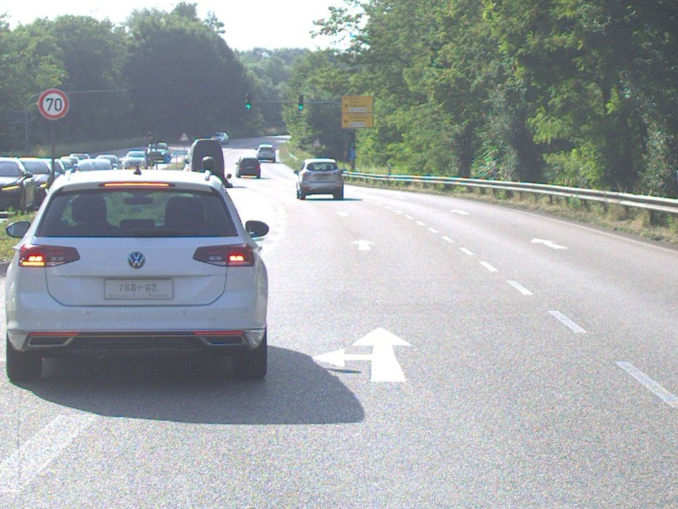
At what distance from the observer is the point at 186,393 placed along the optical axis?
14.2m

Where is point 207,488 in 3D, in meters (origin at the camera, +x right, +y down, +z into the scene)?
(-0.61, 1.08, 10.18)

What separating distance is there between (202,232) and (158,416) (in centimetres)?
127

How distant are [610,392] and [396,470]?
154 inches

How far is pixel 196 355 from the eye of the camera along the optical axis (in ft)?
44.9

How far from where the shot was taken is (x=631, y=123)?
6983 cm

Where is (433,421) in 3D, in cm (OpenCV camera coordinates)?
(55, 97, 1278)

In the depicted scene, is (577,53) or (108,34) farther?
(577,53)

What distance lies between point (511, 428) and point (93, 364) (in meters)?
2.94

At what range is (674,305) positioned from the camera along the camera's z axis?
2299cm

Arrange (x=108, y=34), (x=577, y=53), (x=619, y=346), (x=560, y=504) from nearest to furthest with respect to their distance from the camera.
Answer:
1. (x=560, y=504)
2. (x=619, y=346)
3. (x=108, y=34)
4. (x=577, y=53)

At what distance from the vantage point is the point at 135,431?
12142 mm

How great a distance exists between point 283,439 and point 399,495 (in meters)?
2.05

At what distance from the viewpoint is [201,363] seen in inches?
547

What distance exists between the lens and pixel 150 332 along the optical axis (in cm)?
1347

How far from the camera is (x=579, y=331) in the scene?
63.7 ft

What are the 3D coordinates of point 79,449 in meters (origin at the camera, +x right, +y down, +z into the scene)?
(-1.36, 1.02, 11.50)

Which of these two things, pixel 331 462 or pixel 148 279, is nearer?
pixel 331 462

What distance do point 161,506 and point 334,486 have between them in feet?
3.24

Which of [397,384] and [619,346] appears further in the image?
[619,346]

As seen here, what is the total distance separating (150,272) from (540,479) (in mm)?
3751

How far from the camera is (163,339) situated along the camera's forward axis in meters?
13.5

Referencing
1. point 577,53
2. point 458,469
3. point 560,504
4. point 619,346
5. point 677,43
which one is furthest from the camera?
point 577,53
